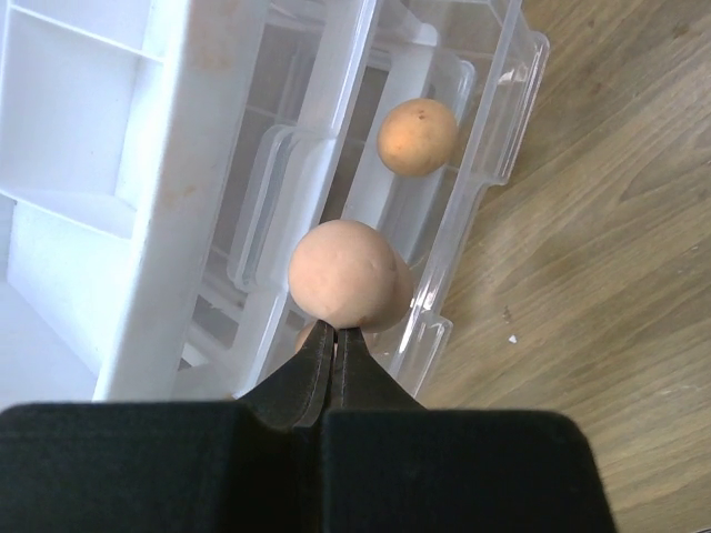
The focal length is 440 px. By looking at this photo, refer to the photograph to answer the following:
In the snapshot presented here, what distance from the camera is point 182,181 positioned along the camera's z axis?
150mm

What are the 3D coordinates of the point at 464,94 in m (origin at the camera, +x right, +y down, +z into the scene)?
(0.075, -0.125, 0.305)

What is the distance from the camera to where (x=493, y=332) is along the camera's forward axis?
31.0cm

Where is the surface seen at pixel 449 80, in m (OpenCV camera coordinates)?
(0.062, -0.131, 0.297)

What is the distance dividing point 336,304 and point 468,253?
20.7cm

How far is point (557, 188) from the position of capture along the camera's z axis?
0.282m

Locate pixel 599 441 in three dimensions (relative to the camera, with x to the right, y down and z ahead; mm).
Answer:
(155, 109, 278)

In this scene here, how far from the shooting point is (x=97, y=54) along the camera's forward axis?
16.6cm

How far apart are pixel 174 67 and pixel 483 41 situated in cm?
24.2

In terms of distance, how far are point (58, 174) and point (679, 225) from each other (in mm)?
315

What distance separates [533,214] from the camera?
29.1 cm

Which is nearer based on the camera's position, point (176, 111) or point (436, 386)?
point (176, 111)

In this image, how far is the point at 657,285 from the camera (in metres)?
0.256

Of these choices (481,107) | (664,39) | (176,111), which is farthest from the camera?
(664,39)

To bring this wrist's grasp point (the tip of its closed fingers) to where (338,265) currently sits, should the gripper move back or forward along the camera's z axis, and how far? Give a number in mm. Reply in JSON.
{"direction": "back", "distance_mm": 18}

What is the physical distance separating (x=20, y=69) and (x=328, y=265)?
0.422 feet

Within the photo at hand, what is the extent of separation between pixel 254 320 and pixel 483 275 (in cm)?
16.5

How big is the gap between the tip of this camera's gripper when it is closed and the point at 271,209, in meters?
0.078

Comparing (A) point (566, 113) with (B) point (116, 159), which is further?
(A) point (566, 113)

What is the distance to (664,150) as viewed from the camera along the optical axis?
0.820 ft

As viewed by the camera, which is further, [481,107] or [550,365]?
[550,365]

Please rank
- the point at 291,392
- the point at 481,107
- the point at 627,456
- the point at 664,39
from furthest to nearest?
the point at 627,456 > the point at 664,39 > the point at 481,107 > the point at 291,392

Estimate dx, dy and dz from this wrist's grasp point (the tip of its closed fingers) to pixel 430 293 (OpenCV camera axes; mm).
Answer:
(42, -8, 69)

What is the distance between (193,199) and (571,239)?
0.762ft

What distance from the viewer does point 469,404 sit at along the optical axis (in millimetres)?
323

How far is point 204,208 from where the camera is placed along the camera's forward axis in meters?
0.162

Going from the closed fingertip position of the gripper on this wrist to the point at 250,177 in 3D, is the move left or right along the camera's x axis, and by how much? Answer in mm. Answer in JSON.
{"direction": "left", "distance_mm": 40}
